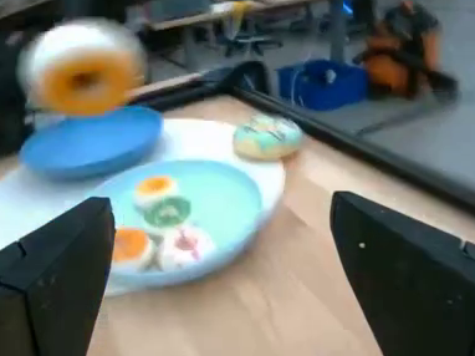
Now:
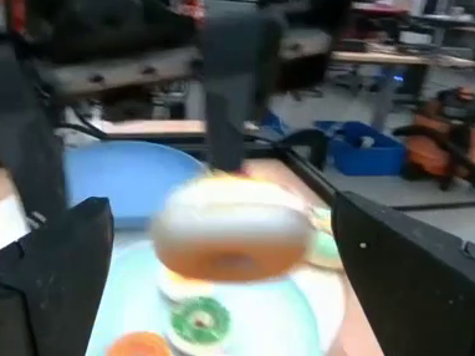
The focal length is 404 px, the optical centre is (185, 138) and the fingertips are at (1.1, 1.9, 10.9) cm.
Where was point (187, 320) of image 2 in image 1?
[156, 214]
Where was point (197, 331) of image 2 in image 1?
[165, 219]
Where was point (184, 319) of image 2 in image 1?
[154, 214]
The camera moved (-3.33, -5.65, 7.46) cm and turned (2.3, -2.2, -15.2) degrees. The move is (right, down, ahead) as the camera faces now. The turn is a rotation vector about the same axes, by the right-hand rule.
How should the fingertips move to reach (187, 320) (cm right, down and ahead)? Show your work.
Match in image 1: (156, 214)
Lens distortion: small
Corrected for the turn = (156, 214) rotated by (-2.3, 2.2, 15.2) degrees = (150, 222)
Parallax in y = 222 - 320 = -98 px
Pixels from centre = 222 - 138 = 84 px
Depth = (focal length * move down - pixels from centre * move ahead) / parallax = (404 * (-5.65) - 84 * 7.46) / (-98) = (-2282.6 - 626.64) / (-98) = -2909.24 / (-98) = 29.7 cm
Right of the camera = (x - centre x) * depth / focal length = (187 - 185) * 29.7 / 404 = 0.1 cm
Down from the camera = (y - centre y) * depth / focal length = (320 - 138) * 29.7 / 404 = 13.4 cm
From the fingertips = (right, down, depth) - fingertips = (0.1, 13.4, 29.7) - (1.1, 1.9, 10.9) = (-1.0, 11.5, 18.8) cm
Would the fingertips close on that exact spot? no
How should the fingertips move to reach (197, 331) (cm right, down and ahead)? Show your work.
Match in image 1: (165, 219)
Lens distortion: small
Corrected for the turn = (165, 219) rotated by (-2.3, 2.2, 15.2) degrees = (157, 230)
Parallax in y = 230 - 331 = -101 px
Pixels from centre = 230 - 138 = 92 px
Depth = (focal length * move down - pixels from centre * move ahead) / parallax = (404 * (-5.65) - 92 * 7.46) / (-101) = (-2282.6 - 686.32) / (-101) = -2968.92 / (-101) = 29.4 cm
Right of the camera ≈ 0.8 cm
Down from the camera ≈ 14.2 cm
From the fingertips = (right, down, depth) - fingertips = (0.8, 14.2, 29.4) - (1.1, 1.9, 10.9) = (-0.3, 12.3, 18.5) cm
Would the fingertips close on that exact spot? no
